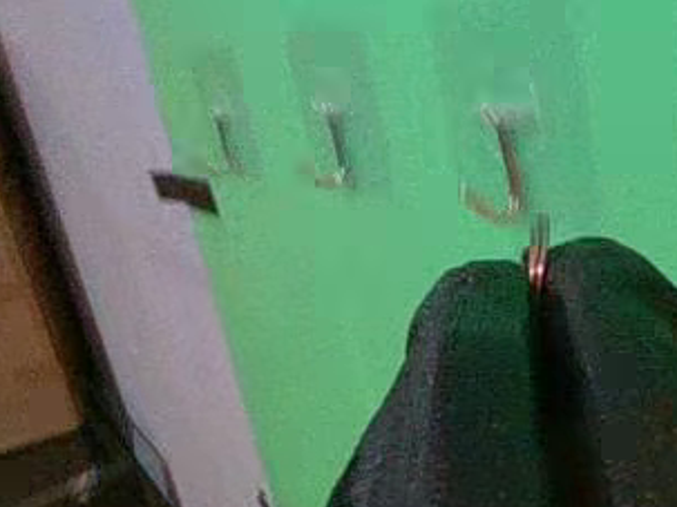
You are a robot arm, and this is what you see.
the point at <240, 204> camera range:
37.5 centimetres
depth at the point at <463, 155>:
20.6 centimetres
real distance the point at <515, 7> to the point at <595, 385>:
11.8 centimetres
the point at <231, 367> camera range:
50.7 centimetres
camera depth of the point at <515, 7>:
17.2 centimetres
